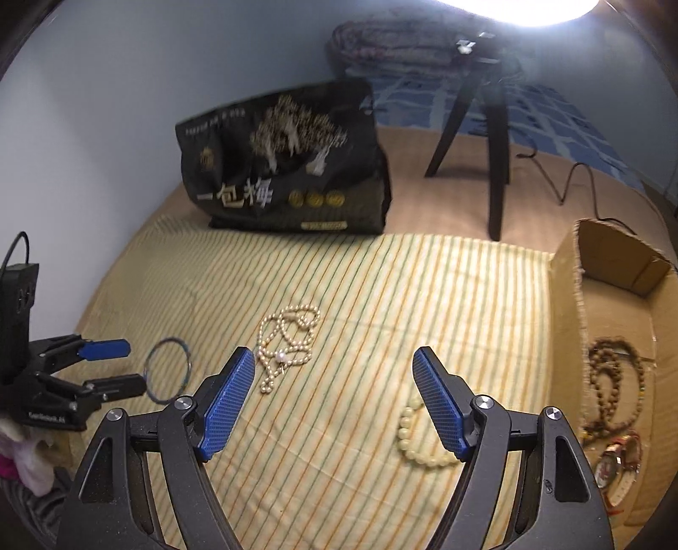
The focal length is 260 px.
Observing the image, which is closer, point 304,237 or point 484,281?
point 484,281

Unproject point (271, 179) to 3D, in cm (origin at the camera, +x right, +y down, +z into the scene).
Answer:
(-6.1, -10.0, 23.7)

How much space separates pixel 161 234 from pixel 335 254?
295mm

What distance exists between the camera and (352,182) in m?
0.206

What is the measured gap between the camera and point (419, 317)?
0.630ft

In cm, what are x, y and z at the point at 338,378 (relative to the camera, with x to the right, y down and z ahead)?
(0.4, 6.9, 17.8)

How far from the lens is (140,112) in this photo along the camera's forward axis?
30.9 centimetres

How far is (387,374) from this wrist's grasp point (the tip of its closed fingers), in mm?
63

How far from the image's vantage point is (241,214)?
10.78 inches

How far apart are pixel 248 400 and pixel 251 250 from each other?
16.0cm

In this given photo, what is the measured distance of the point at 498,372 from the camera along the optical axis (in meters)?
0.151

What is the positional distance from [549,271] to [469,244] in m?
0.086

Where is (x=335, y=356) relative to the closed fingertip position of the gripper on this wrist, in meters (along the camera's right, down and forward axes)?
(0.000, 0.019, 0.060)

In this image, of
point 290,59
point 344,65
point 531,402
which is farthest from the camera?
point 344,65

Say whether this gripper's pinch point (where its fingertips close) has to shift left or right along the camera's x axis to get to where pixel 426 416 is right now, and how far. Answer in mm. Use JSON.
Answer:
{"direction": "right", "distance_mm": 60}

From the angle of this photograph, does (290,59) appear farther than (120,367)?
Yes

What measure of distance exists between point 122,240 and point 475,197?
57.6 centimetres

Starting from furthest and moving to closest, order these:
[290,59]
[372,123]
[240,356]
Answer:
[290,59]
[372,123]
[240,356]

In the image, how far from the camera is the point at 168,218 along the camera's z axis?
365 millimetres

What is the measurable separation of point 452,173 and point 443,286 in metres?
0.185

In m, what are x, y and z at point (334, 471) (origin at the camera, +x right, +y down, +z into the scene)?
(0.001, 0.125, 0.139)

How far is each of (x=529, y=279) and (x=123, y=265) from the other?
53.4 cm

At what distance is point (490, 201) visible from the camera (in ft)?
0.711

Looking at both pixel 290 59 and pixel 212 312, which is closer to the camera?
pixel 212 312

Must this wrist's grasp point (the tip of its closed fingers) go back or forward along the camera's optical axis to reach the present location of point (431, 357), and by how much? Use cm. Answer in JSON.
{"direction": "back", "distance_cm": 2.7}

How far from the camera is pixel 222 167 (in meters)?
0.244

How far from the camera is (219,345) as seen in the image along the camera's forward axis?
0.214 m
